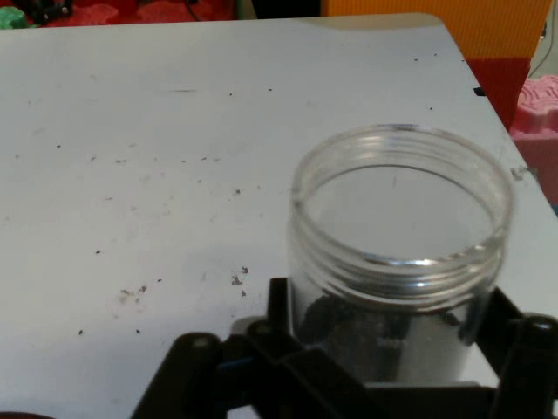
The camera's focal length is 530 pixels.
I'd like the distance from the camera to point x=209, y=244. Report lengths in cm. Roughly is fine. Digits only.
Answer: 38
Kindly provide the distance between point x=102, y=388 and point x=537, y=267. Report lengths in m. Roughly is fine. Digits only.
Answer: 0.29
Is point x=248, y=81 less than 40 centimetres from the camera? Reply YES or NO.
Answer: NO
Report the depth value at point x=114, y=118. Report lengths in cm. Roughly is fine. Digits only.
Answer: 51
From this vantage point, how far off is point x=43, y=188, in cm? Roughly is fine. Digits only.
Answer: 43
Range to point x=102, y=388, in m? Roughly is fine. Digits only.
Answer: 0.30
